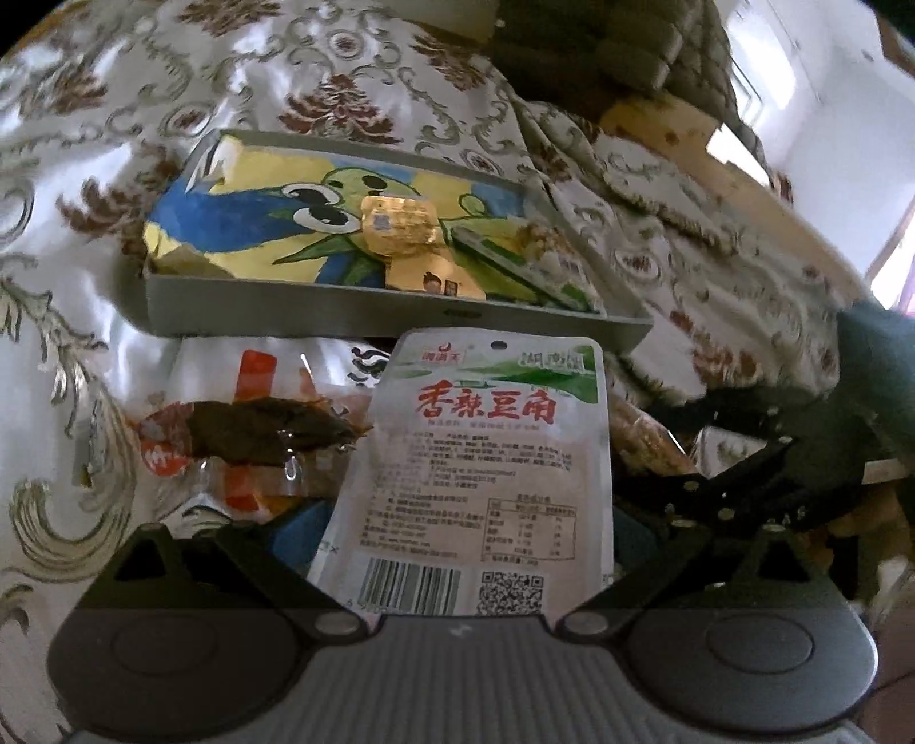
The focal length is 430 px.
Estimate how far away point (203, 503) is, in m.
0.121
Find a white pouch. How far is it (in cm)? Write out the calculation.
Pixel: (486, 469)
Edges: (350, 469), (609, 478)
Apparent span = sqrt((609 - 350)^2 + (478 - 469)^2) = 259 px
Physical span ≈ 9.2 cm
Distance = focal length * physical span / apparent span = 430 * 9.2 / 259 = 15.3 cm
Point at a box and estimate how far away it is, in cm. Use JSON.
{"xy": [342, 312], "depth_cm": 20.4}
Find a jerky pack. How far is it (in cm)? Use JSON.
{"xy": [246, 434], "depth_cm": 13.8}
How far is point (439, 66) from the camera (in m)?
0.541
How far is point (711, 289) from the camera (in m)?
0.443
